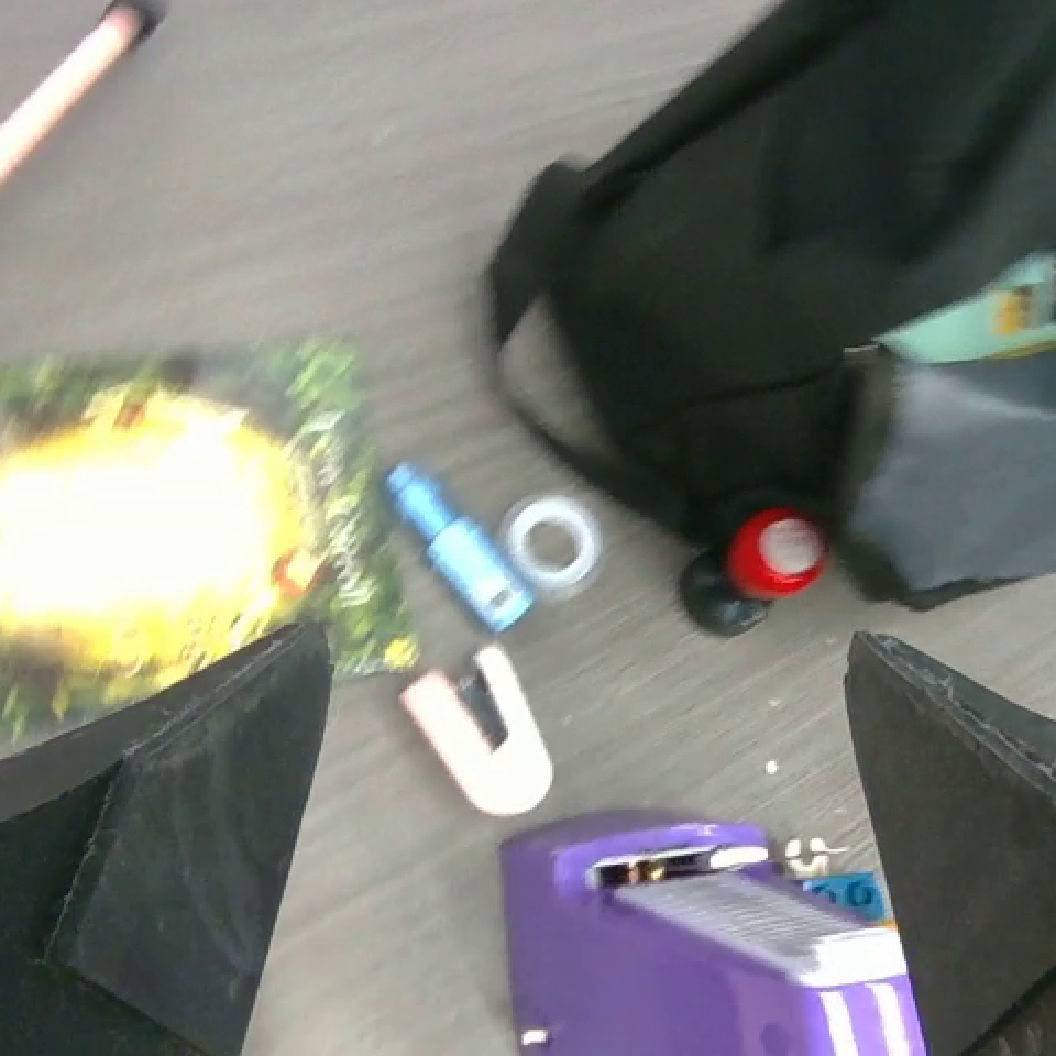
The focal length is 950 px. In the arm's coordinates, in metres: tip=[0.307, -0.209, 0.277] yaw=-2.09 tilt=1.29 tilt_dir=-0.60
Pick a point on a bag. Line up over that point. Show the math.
Bag: pixel (907, 141)
Going straight down, the gripper lands at: (417, 823)
Error right in the picture ≈ 0.104 m
Error up in the picture ≈ 0.165 m
Picture right, in the arm's axes = (cos(yaw), sin(yaw)) = (cos(-2.09), sin(-2.09)) = (-0.496, -0.868)
Picture up, in the arm's axes = (-sin(yaw), cos(yaw)) = (0.868, -0.496)
Move = error right × picture right + error up × picture up = 0.104 × (-0.496, -0.868) + 0.165 × (0.868, -0.496) = (0.092, -0.172) m
Target = tip + move = (0.307, -0.209) + (0.092, -0.172) = (0.399, -0.381) m
Length of the move = √(0.092² + (-0.172)²) = 0.195 m
Lined up already (within 0.02 m)? 0.195 ≥ 0.02, so no
